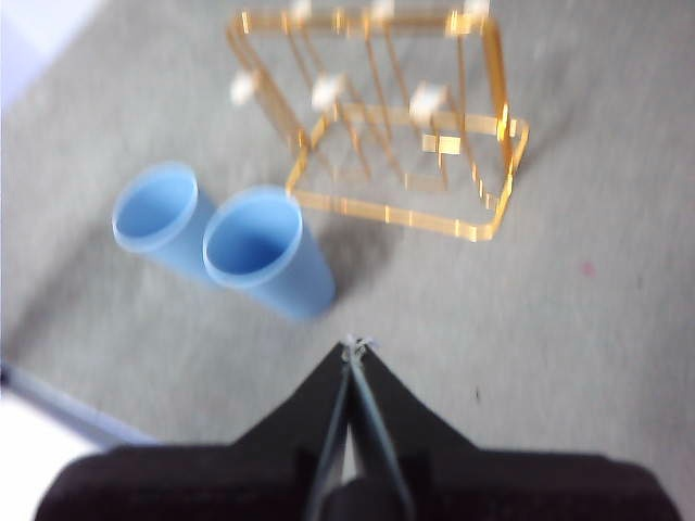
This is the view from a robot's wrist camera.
### Give the depth of the cups @ [162, 218] relative to the camera. Don't use digits.
forty-seven centimetres

### To center the gripper on the cups @ [162, 218], go left or right?
left

